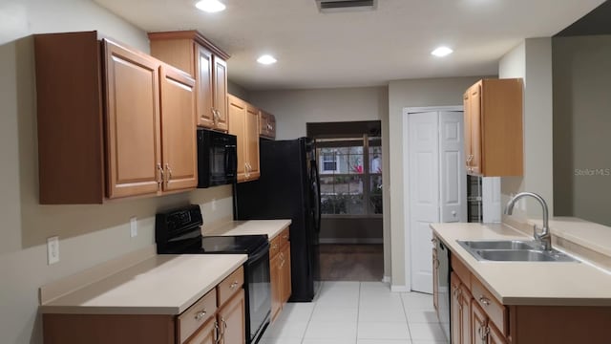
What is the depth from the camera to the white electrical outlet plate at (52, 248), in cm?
199.4
